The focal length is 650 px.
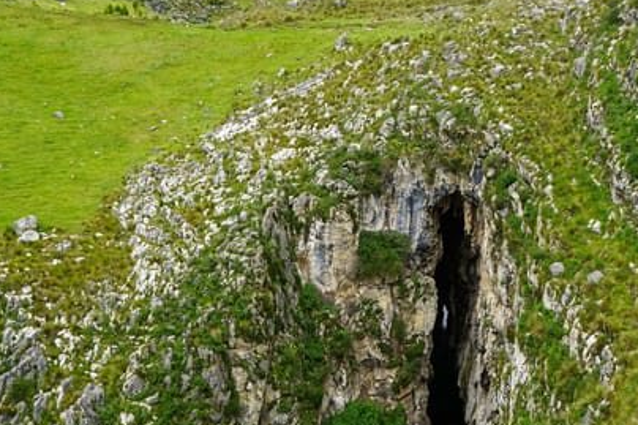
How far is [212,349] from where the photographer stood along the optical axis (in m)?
27.7

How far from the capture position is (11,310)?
28.2 metres

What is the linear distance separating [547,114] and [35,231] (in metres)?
26.2

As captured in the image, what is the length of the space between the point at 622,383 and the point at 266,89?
29745mm

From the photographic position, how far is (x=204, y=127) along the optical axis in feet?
136

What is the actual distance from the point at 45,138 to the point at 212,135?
35.5 ft

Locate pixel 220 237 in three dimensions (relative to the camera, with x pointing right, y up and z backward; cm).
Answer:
(-444, -111, -3109)

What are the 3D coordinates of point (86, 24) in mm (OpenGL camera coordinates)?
(-20141, 16603, -59117)

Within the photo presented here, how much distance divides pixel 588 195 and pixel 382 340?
1260 cm

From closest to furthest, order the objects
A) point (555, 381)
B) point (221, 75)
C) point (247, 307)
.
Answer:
point (555, 381) < point (247, 307) < point (221, 75)

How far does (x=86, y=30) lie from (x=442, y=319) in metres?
38.9

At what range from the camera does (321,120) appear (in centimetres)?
3723

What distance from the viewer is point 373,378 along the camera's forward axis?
33169 mm

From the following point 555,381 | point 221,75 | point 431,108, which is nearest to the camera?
point 555,381

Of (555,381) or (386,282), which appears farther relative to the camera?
(386,282)

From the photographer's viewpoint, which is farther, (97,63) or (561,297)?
(97,63)

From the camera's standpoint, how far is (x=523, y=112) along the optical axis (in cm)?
3391

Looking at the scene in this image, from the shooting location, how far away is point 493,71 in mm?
37354

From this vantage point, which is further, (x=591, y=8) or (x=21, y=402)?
(x=591, y=8)

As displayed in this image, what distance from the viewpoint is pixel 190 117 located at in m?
43.1

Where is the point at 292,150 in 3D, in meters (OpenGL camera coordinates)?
(-1.31, 3.40, -35.70)

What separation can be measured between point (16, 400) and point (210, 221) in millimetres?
10733

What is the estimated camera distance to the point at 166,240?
104 feet
